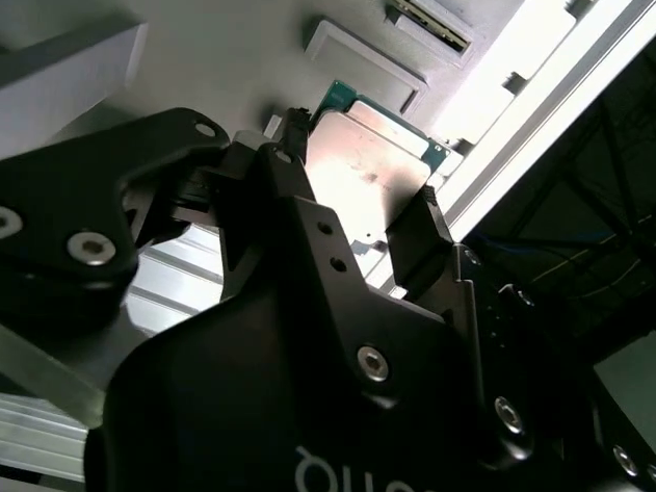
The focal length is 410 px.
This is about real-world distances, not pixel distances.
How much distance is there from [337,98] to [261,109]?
8.8cm

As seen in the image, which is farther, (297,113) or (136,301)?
(136,301)

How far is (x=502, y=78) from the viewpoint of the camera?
205 mm

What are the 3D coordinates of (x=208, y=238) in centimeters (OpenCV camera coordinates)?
(-7.6, -0.5, 26.4)

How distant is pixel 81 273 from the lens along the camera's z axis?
0.060 m

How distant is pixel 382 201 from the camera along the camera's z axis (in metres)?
0.150

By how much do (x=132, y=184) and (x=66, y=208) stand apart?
17 millimetres

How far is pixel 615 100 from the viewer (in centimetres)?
101.2

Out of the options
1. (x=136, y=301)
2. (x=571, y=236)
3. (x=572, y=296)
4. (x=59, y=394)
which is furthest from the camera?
(x=572, y=296)

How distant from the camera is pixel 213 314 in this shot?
0.072m

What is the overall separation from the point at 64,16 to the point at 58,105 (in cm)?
7.7

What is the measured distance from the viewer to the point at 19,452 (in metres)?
0.434

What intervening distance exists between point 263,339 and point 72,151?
0.170ft

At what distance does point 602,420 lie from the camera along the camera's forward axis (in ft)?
0.298

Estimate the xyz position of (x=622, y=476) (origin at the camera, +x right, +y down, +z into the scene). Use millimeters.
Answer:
(58, 45, 80)

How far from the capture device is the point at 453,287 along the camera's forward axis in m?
0.112

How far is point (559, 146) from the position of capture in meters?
1.059

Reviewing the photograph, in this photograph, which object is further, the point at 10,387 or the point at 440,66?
the point at 440,66

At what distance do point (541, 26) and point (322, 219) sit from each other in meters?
0.170

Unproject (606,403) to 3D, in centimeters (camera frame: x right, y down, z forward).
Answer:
(6.6, 3.7, 9.7)

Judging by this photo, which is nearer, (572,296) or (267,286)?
(267,286)

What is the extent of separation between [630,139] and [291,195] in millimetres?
1288

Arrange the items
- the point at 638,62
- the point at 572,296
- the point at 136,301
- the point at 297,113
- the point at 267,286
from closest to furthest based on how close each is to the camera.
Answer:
1. the point at 267,286
2. the point at 297,113
3. the point at 136,301
4. the point at 638,62
5. the point at 572,296
